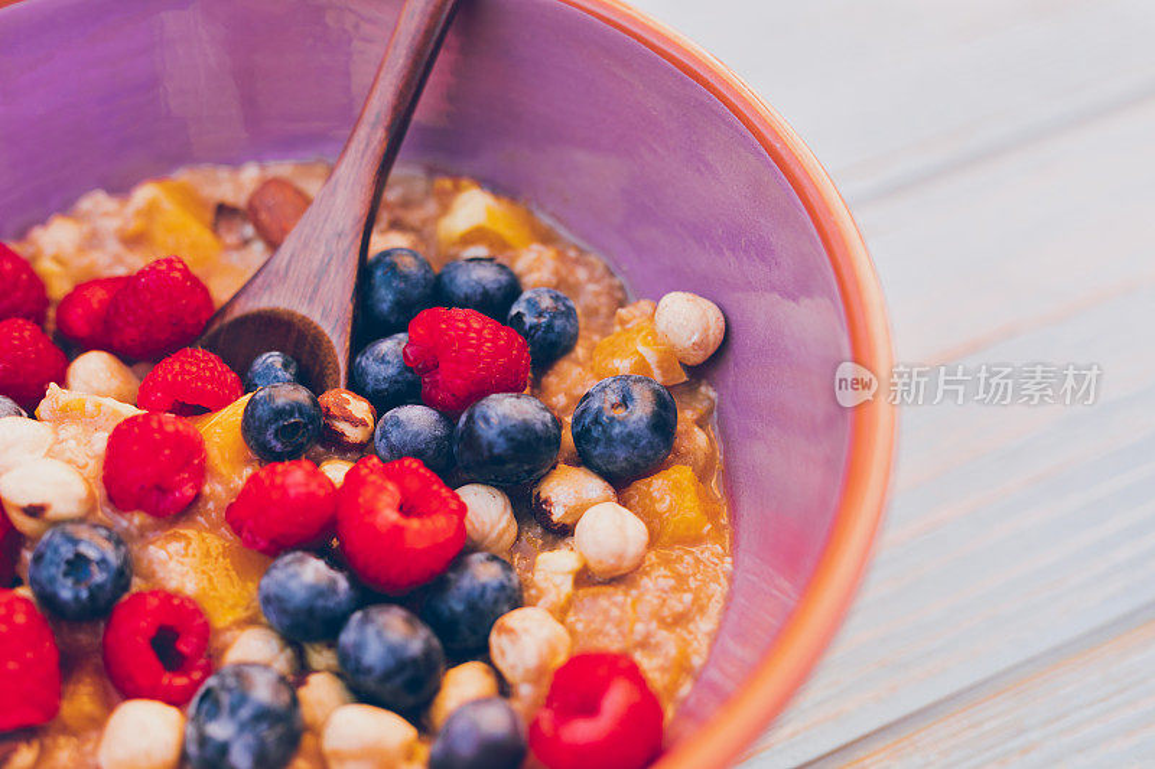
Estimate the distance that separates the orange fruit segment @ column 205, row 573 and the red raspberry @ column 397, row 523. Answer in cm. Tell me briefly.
The distance is about 3.1 centimeters.
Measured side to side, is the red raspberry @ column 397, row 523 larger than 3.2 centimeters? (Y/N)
N
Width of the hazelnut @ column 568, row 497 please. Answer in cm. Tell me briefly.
The hazelnut @ column 568, row 497: about 1.2 centimeters.
